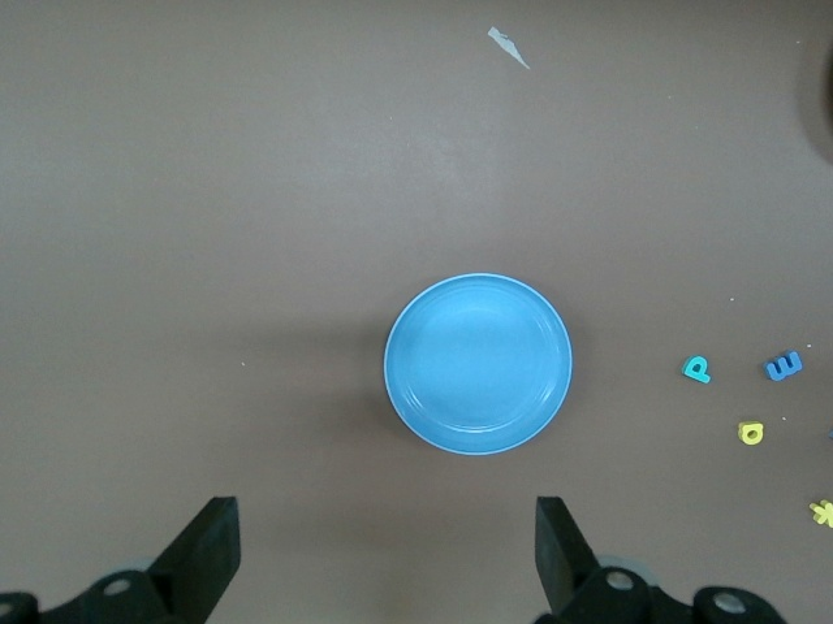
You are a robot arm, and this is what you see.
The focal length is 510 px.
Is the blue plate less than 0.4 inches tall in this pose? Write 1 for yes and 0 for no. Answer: 0
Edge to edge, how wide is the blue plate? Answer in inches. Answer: approx. 7.7 inches
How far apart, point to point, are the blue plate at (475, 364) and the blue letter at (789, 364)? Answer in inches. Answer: approx. 13.9 inches
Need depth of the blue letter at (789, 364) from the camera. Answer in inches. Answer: approx. 21.9 inches
